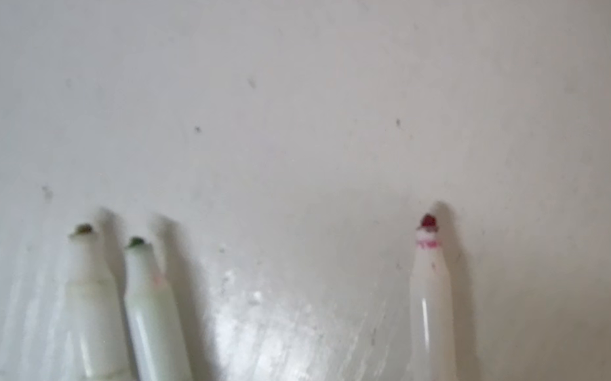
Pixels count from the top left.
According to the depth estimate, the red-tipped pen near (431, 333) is eighty-one millimetres from the camera.
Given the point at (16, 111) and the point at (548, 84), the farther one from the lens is the point at (16, 111).
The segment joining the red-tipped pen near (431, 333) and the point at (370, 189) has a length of twenty-nine millimetres.
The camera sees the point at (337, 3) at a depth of eighty-nine millimetres.
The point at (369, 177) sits eighty-eight millimetres from the camera.
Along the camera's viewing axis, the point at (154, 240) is one hundred millimetres out.
